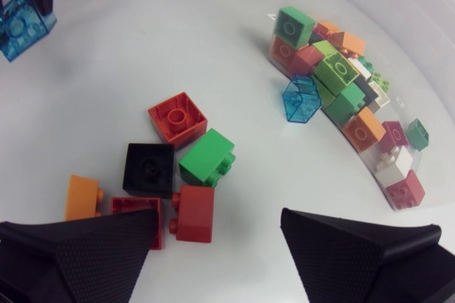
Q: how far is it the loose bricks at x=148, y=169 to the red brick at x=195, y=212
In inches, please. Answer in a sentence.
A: The distance from the loose bricks to the red brick is 1.7 inches.
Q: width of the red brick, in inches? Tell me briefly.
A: The breadth of the red brick is about 0.8 inches.
